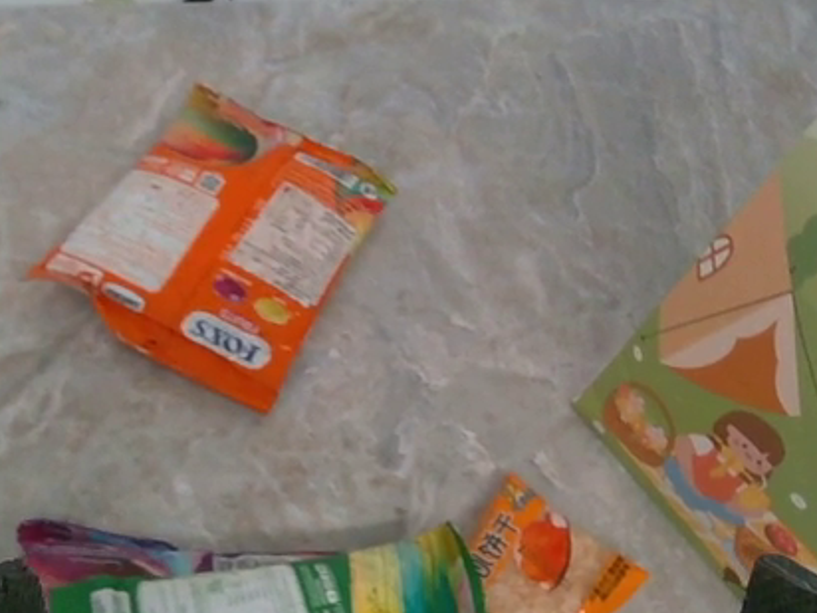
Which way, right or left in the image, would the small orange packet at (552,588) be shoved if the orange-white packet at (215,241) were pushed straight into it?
Right.
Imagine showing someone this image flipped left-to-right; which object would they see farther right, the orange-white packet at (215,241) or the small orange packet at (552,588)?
The orange-white packet.
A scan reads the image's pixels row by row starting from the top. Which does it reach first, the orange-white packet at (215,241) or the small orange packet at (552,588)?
The orange-white packet.
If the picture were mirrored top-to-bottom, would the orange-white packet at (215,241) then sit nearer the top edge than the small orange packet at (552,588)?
No.
